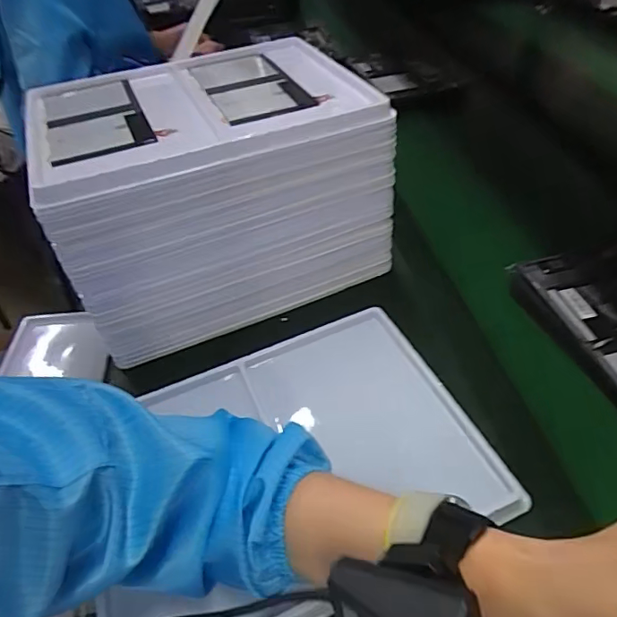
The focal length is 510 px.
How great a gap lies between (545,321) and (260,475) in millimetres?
349

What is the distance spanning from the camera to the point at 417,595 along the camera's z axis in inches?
8.77

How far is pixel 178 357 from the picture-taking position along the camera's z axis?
0.557 meters

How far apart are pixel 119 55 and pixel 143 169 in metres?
0.512

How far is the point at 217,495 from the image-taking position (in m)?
0.318

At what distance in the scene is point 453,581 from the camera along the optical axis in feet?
0.742

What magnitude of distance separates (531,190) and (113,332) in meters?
0.626

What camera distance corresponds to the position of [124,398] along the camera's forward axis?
34.4 centimetres

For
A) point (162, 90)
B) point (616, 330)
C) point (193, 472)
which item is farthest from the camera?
point (162, 90)

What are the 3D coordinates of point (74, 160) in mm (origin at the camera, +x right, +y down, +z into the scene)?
(-203, -128, 444)

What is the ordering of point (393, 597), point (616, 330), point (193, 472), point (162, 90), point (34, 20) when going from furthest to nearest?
point (34, 20) → point (162, 90) → point (616, 330) → point (193, 472) → point (393, 597)

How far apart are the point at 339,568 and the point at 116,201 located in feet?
1.070

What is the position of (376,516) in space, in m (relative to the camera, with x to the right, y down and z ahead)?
(0.039, 0.119, 0.294)

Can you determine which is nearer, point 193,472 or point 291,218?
point 193,472

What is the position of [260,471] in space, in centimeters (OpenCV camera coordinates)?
(-3.0, 10.0, 31.4)

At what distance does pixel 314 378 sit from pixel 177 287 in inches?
6.41

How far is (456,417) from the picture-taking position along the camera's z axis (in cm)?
45.6

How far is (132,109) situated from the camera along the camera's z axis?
51.3 cm

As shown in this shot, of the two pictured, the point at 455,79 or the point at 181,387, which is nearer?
the point at 181,387

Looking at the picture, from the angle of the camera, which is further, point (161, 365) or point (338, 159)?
point (161, 365)

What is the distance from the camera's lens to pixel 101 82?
1.860 ft

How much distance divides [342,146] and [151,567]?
375mm

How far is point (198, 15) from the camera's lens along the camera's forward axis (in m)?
0.809
